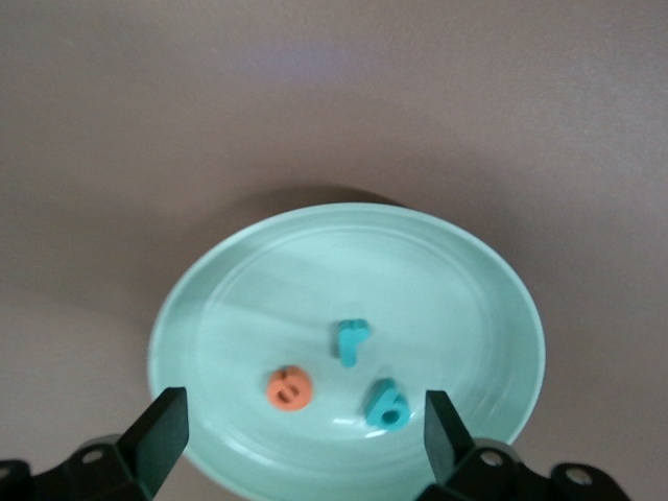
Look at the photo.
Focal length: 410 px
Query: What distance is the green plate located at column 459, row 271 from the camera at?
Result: 200 mm from the camera.
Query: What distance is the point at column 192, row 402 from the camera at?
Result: 225 mm from the camera.
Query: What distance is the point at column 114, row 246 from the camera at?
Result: 201 mm from the camera.
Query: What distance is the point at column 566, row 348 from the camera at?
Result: 230 mm from the camera.
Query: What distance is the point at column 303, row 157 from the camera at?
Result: 185 mm from the camera.
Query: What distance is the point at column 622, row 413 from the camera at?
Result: 250 mm from the camera.
